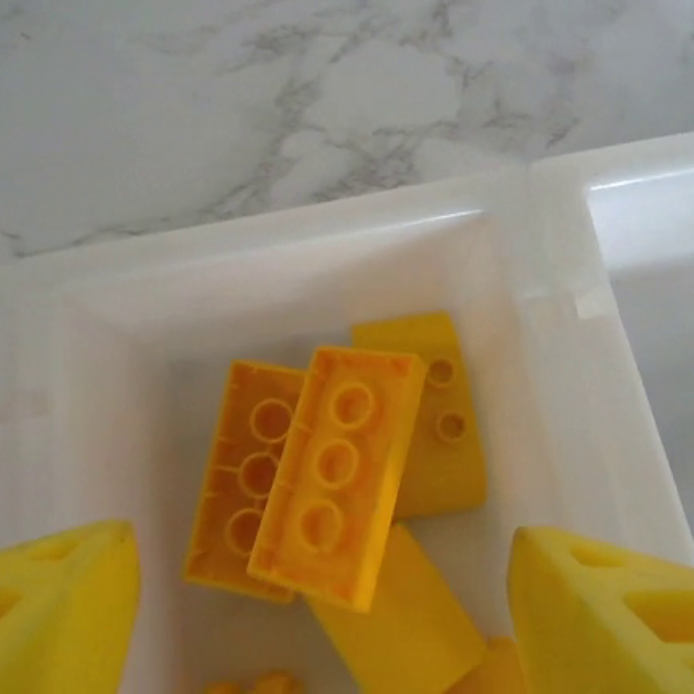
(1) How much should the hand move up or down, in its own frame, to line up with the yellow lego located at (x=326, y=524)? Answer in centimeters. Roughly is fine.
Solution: In the tool frame, the vertical correction needed to align with the yellow lego located at (x=326, y=524) is 5 centimeters down.
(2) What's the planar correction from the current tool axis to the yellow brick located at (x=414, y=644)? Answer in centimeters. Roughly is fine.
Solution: The alignment correction needed for the yellow brick located at (x=414, y=644) in gripper coordinates is 2 centimeters to the right and 7 centimeters down.
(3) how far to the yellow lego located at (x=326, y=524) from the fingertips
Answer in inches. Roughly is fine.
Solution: The fingertips are 3 inches from the yellow lego located at (x=326, y=524).
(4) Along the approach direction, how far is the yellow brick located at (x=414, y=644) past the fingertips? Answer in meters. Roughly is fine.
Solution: The yellow brick located at (x=414, y=644): 0.04 meters.
